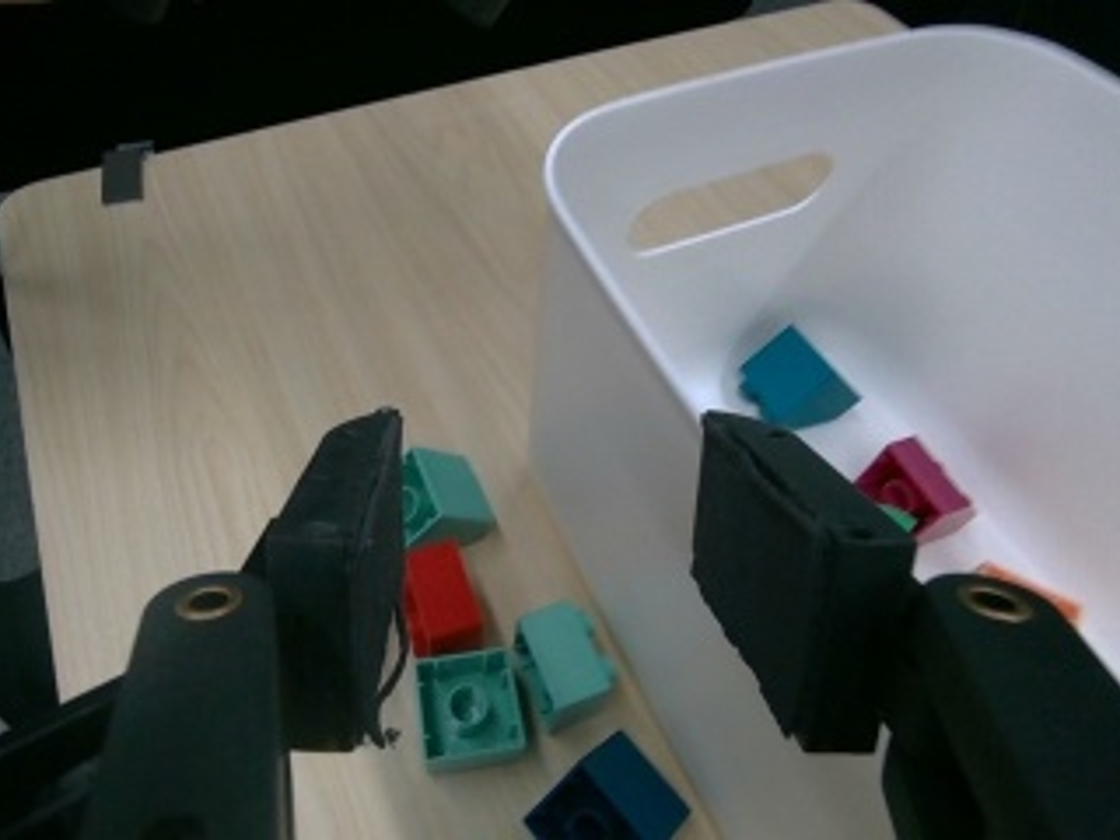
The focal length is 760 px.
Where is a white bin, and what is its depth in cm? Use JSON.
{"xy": [995, 267], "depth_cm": 26.9}
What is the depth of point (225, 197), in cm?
40.7
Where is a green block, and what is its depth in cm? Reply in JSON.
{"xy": [446, 512], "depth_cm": 26.8}
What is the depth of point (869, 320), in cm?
31.8
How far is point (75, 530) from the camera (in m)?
0.29
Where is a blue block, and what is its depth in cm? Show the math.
Pixel: (799, 393)
Opposite edges: (761, 352), (825, 422)
Size in pixels = √((825 − 761)² + (422 − 352)²) = 95 px
Real size ≈ 3.9 cm
Distance = focal length × real size ÷ size in pixels = 760 × 3.9 ÷ 95 = 31.2 cm
